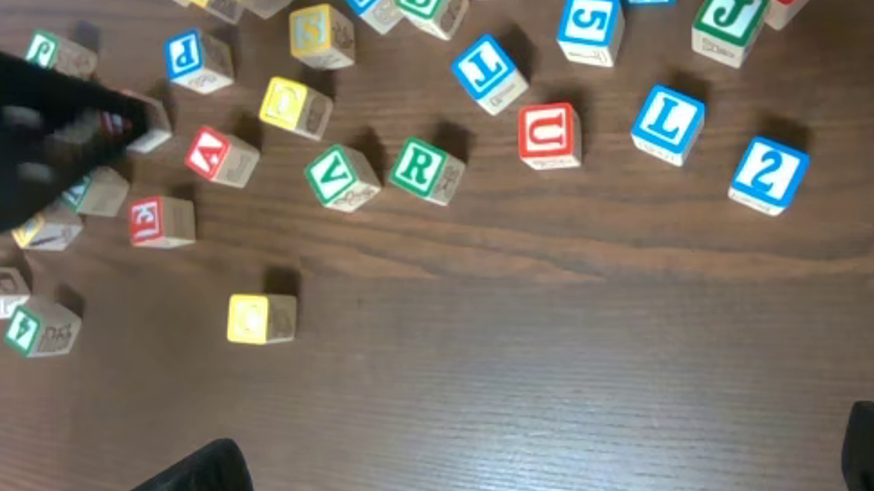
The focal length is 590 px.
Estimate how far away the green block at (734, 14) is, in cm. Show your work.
Actual span ≈ 3.1 cm
Edges: (706, 0), (759, 26)
Span in pixels = √((759 − 706)² + (26 − 0)²) = 59 px
Distance from the camera = focal length × actual span / span in pixels = 590 × 3.1 / 59 = 31.0 cm
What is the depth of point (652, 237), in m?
0.338
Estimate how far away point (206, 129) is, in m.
0.393
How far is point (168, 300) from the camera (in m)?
0.431
